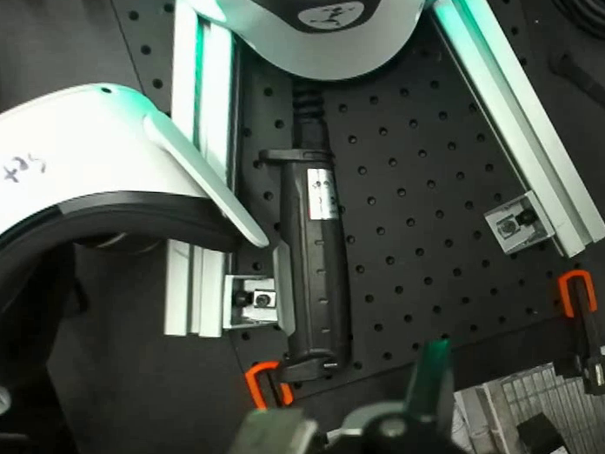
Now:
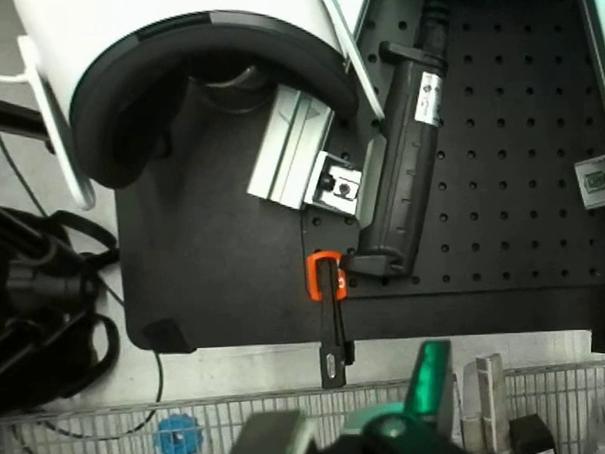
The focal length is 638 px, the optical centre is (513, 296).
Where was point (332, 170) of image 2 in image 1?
[246, 285]
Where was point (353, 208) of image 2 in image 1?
[275, 316]
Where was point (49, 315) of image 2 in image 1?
out of view
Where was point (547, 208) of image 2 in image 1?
[468, 262]
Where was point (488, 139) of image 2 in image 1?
[393, 212]
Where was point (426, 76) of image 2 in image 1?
[312, 172]
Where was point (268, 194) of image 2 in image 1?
[186, 329]
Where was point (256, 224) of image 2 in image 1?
[190, 352]
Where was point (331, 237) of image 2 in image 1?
[265, 346]
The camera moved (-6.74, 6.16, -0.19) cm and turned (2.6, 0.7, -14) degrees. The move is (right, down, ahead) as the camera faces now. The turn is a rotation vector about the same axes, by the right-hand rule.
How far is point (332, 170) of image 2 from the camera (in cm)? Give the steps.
Match in image 1: (246, 285)
Lens distortion: small
Corrected for the turn = (246, 285) rotated by (-2.6, -0.7, 14) degrees = (245, 248)
Shift in x = 245 - 332 = -87 px
Pixels from centre = 245 - 513 = -268 px
Depth = (focal length · move right - pixels from centre · move ahead) / shift = (638 · (-6.74) - (-268) · (-0.19)) / (-87) = (-4300.12 - 50.92) / (-87) = -4351.04 / (-87) = 50.0 cm
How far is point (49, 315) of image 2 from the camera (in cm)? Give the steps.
Match in image 1: out of view, so can't triangulate
Depth by eye ≈ 41.8 cm
